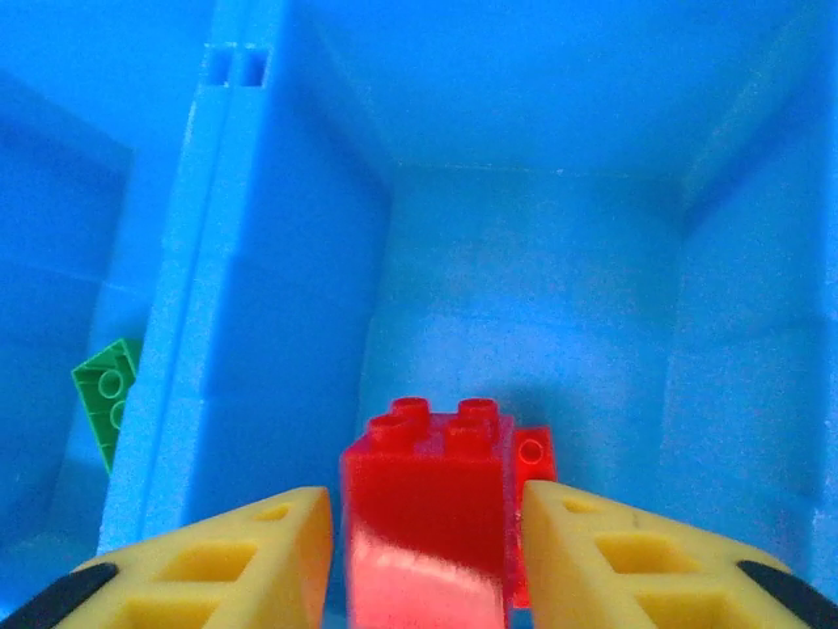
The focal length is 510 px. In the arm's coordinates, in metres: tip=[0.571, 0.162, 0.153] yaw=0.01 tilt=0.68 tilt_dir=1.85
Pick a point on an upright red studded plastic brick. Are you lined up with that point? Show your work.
Upright red studded plastic brick: pixel (426, 498)
Spot straight below the gripper: (426, 508)
Offset right in the picture ≈ 0.000 m
Offset up in the picture ≈ 0.002 m
Picture right, in the arm's axes = (cos(yaw), sin(yaw)) = (cos(0.01), sin(0.01)) = (1.000, 0.010)
Picture up, in the arm's axes = (-sin(yaw), cos(yaw)) = (-0.010, 1.000)
Move = offset right × picture right + offset up × picture up = 0.000 × (1.000, 0.010) + 0.002 × (-0.010, 1.000) = (0.000, 0.002) m
Goal = tip + move = (0.571, 0.162) + (0.000, 0.002) = (0.571, 0.164) m
Distance to move = √(0.000² + 0.002²) = 0.002 m
Lined up (within 0.02 m)? 0.002 < 0.02, so yes
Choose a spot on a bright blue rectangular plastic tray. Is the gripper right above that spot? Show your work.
Bright blue rectangular plastic tray: pixel (523, 262)
Spot straight below the gripper: (426, 508)
Offset right in the picture ≈ 0.019 m
Offset up in the picture ≈ 0.084 m
Picture right, in the arm's axes = (cos(yaw), sin(yaw)) = (cos(0.01), sin(0.01)) = (1.000, 0.010)
Picture up, in the arm's axes = (-sin(yaw), cos(yaw)) = (-0.010, 1.000)
Move = offset right × picture right + offset up × picture up = 0.019 × (1.000, 0.010) + 0.084 × (-0.010, 1.000) = (0.018, 0.084) m
Goal = tip + move = (0.571, 0.162) + (0.018, 0.084) = (0.589, 0.246) m
Distance to move = √(0.018² + 0.084²) = 0.086 m
Lined up (within 0.02 m)? 0.086 ≥ 0.02, so no
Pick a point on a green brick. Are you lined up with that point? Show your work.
Green brick: pixel (105, 393)
Spot straight below the gripper: (426, 508)
Offset right in the picture ≈ -0.172 m
Offset up in the picture ≈ 0.032 m
Picture right, in the arm's axes = (cos(yaw), sin(yaw)) = (cos(0.01), sin(0.01)) = (1.000, 0.010)
Picture up, in the arm's axes = (-sin(yaw), cos(yaw)) = (-0.010, 1.000)
Move = offset right × picture right + offset up × picture up = -0.172 × (1.000, 0.010) + 0.032 × (-0.010, 1.000) = (-0.172, 0.030) m
Goal = tip + move = (0.571, 0.162) + (-0.172, 0.030) = (0.399, 0.192) m
Distance to move = √((-0.172)² + 0.030²) = 0.175 m
Lined up (within 0.02 m)? 0.175 ≥ 0.02, so no
